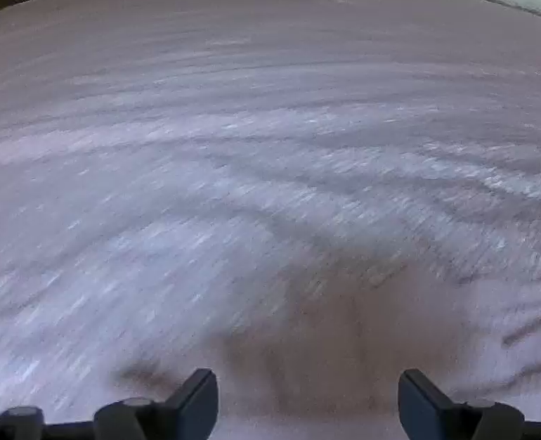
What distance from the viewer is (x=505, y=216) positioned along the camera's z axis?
33.6cm

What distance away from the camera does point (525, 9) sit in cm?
83.7

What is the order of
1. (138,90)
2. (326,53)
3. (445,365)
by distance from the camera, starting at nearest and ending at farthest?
(445,365), (138,90), (326,53)

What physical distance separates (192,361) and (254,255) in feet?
0.285

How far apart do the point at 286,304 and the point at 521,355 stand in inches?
5.07

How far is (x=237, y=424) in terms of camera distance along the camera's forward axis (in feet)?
0.724

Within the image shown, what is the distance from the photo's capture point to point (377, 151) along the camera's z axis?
41.4 cm

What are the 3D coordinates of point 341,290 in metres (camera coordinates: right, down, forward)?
(0.039, 0.039, 0.287)

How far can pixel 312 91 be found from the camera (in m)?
0.517

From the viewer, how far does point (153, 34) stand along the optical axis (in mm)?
742

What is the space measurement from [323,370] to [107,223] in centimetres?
19.1

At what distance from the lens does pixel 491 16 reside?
2.580 ft

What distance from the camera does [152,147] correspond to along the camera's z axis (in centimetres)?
44.0

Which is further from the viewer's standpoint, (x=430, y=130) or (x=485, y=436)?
(x=430, y=130)

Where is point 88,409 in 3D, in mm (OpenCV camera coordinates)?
(-89, 90, 231)

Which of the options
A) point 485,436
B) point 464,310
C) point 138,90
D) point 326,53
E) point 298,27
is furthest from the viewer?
point 298,27

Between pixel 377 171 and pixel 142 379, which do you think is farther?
pixel 377 171

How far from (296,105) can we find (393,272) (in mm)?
243

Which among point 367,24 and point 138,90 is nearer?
point 138,90

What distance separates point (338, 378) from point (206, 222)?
0.152 metres

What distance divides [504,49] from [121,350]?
2.028 feet

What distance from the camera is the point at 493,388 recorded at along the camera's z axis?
0.223 metres

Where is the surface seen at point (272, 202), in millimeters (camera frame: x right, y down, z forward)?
(1, -13, 363)
